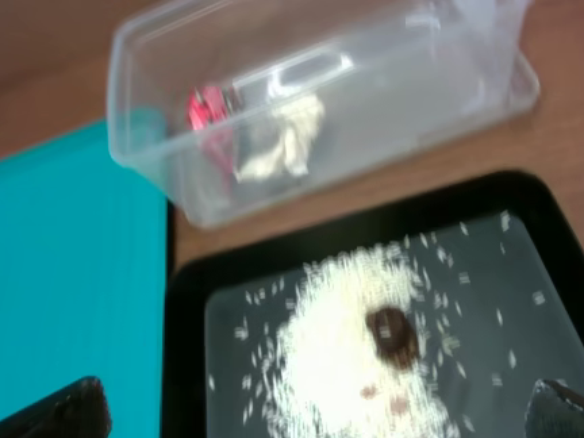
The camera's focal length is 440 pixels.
Q1. How far must the arm move sideways so the gripper is aligned with the teal tray located at (x=29, y=311)?
A1. 10.4 inches to the left

Q2. To get my fingers lined up with the black tray located at (x=506, y=191), which way and how far do I move sideways?
A2. 5.1 inches to the right

Q3. What's the forward offset of the black tray located at (x=506, y=191) from the fingertips along the tool axis?
A3. 8.5 inches

Q4. How far ahead of the fingertips is the teal tray located at (x=29, y=311), measured along the gripper's pointing direction?
A4. 10.3 inches

